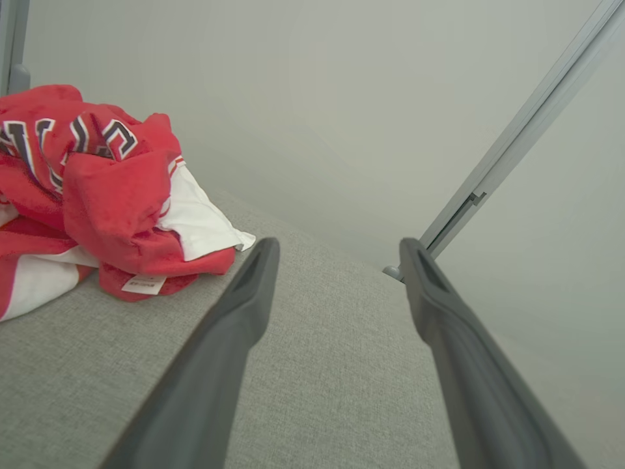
In terms of distance to the camera, between the garment near (71, 195) and point (530, 49) the larger belongs to point (530, 49).
Looking through the camera, point (79, 213) is about 211mm away.
Measured in 3D, the distance from the garment near (71, 195) to point (530, 49) is 698mm.
